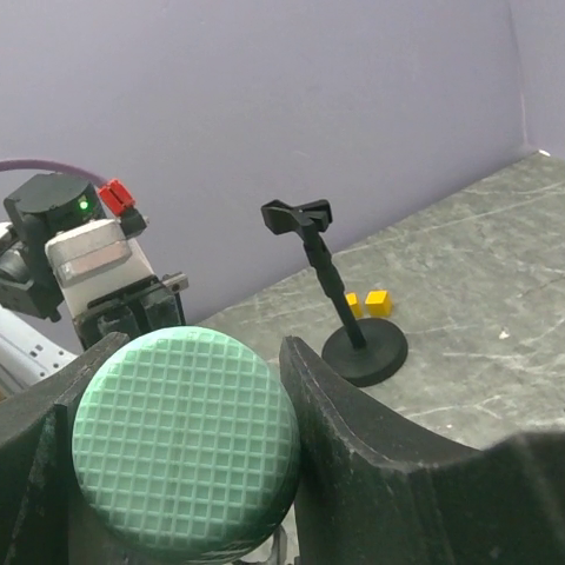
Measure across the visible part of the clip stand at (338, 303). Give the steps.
True span ≈ 25.0 cm
Edges: (279, 200), (383, 381)
Span in the image = √((383 − 279)² + (381 − 200)²) = 209 px
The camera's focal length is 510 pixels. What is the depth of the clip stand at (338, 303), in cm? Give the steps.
Distance = focal length × true span ÷ span in the image = 510 × 25.0 ÷ 209 = 61.0 cm
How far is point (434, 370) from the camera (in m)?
0.586
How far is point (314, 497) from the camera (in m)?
0.091
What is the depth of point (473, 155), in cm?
87.1
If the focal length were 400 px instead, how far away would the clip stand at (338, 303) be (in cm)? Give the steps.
Distance = focal length × true span ÷ span in the image = 400 × 25.0 ÷ 209 = 47.8 cm
